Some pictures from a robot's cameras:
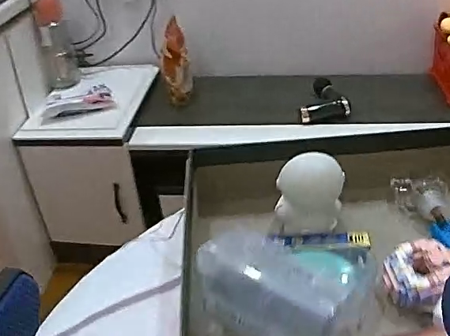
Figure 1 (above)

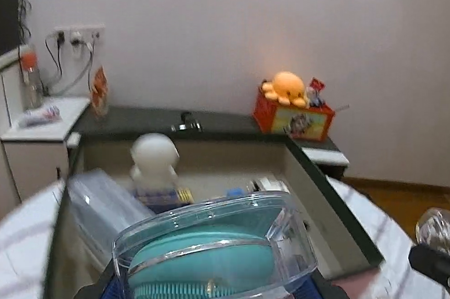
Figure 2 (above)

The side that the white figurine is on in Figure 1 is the right.
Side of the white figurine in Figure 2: left.
